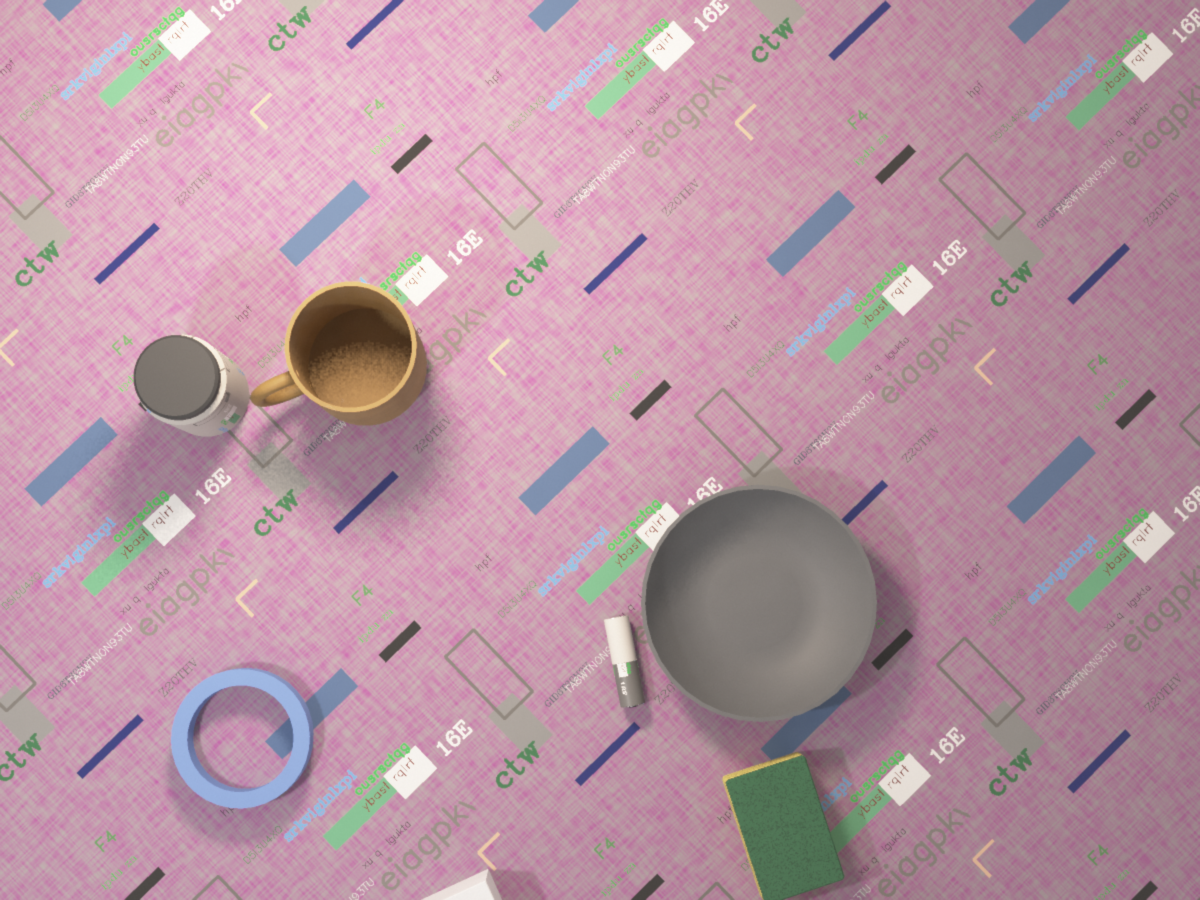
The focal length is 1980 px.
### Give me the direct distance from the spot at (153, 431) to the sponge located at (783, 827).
Approx. 54 cm

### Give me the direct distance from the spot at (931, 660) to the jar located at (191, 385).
Approx. 57 cm

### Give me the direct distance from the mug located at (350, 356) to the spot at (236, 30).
Approx. 26 cm

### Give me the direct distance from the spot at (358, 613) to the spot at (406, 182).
Approx. 32 cm

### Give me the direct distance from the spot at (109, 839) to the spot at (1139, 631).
Approx. 77 cm

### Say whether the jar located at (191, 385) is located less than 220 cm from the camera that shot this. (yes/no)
Yes

